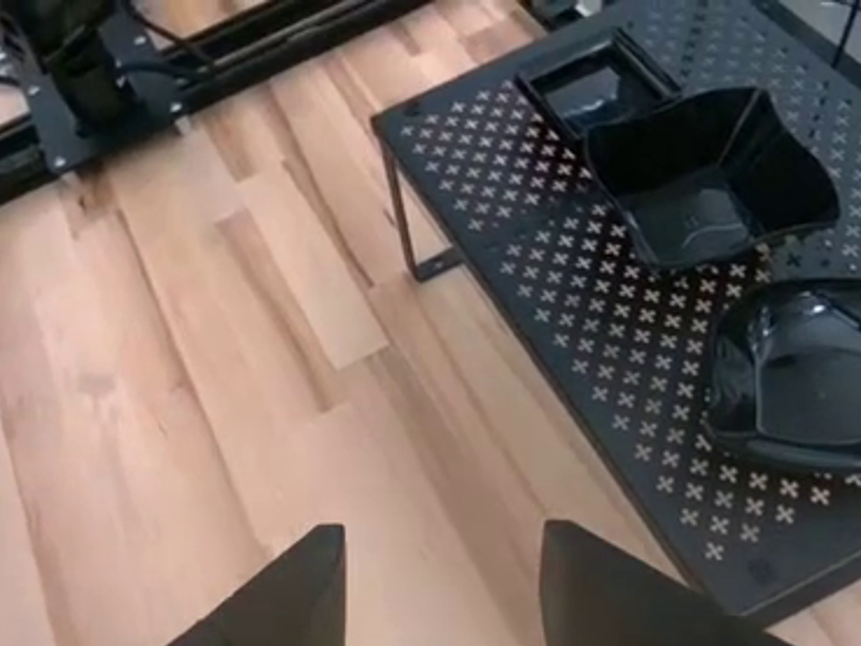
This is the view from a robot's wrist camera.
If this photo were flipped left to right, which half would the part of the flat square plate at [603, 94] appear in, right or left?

left

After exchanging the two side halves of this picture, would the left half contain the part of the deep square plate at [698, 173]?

yes

